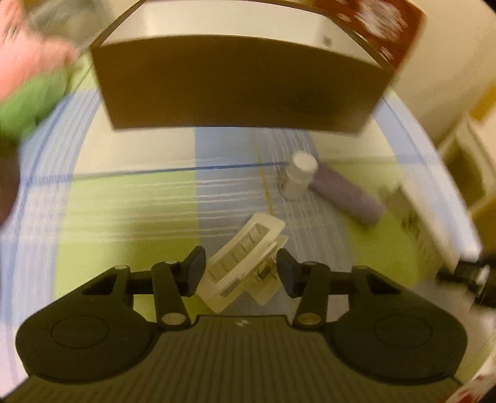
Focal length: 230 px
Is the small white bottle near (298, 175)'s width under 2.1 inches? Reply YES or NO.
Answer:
YES.
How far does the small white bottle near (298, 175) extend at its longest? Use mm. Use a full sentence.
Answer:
Lengthwise, the small white bottle near (298, 175) comes in at around 50 millimeters.
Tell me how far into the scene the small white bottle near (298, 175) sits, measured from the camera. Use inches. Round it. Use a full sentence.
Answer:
The range from the camera to the small white bottle near (298, 175) is 8 inches.
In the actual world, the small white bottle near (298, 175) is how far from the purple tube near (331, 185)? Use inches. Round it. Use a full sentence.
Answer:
The small white bottle near (298, 175) and the purple tube near (331, 185) sit about 2 inches from each other.
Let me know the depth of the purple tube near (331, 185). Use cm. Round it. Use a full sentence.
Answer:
The z-distance from the camera to the purple tube near (331, 185) is 24 centimeters.
